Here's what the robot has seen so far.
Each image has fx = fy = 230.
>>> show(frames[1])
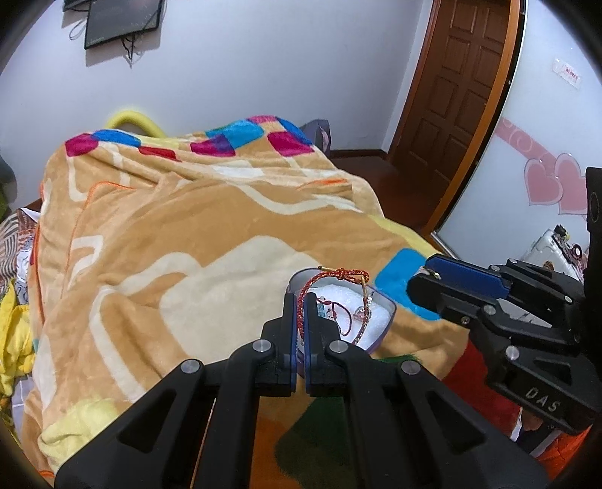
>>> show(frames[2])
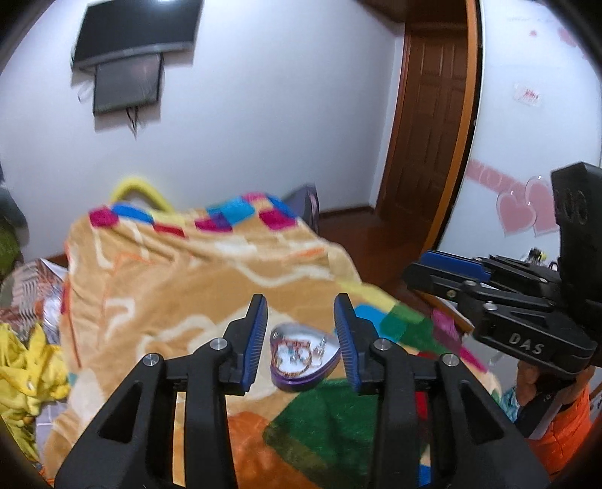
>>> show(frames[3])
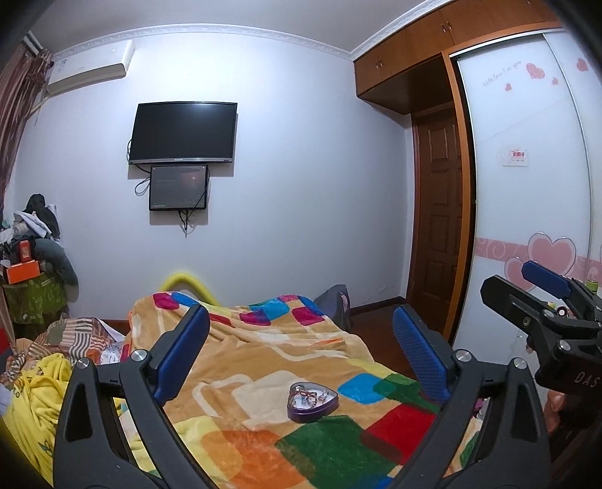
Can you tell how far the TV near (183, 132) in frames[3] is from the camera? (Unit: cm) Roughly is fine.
About 122 cm.

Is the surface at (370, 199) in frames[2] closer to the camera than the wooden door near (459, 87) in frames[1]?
Nope.

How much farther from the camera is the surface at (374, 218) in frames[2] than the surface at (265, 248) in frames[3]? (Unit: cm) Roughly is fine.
56 cm.

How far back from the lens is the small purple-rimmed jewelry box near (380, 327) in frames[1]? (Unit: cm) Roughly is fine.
About 17 cm.

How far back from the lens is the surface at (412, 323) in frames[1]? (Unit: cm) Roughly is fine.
About 21 cm.

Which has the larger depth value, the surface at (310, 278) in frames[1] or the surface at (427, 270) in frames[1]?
The surface at (310, 278) in frames[1].

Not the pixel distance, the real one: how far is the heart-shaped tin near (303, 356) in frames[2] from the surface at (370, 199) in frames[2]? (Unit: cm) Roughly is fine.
About 217 cm.

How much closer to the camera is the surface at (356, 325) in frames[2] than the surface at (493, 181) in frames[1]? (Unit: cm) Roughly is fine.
68 cm.

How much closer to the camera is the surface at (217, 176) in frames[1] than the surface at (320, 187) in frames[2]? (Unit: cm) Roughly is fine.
139 cm.

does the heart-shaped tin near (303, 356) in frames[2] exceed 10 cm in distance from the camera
Yep.

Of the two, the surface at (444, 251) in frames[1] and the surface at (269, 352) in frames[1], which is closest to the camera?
The surface at (269, 352) in frames[1].

